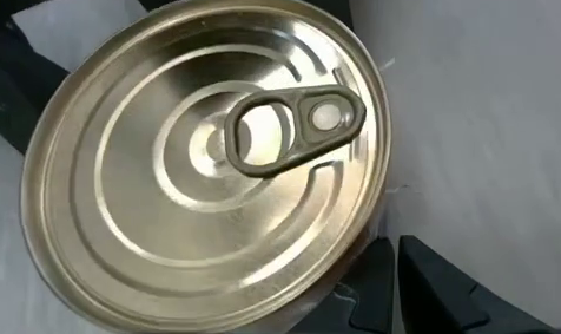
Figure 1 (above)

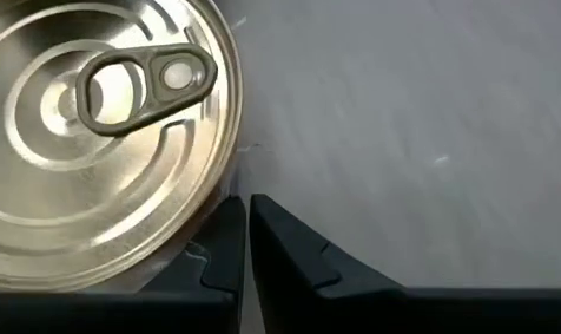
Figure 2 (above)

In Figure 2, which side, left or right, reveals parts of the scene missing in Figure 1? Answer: right
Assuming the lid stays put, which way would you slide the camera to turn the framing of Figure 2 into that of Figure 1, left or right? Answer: left
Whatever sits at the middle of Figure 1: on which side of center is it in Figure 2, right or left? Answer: left
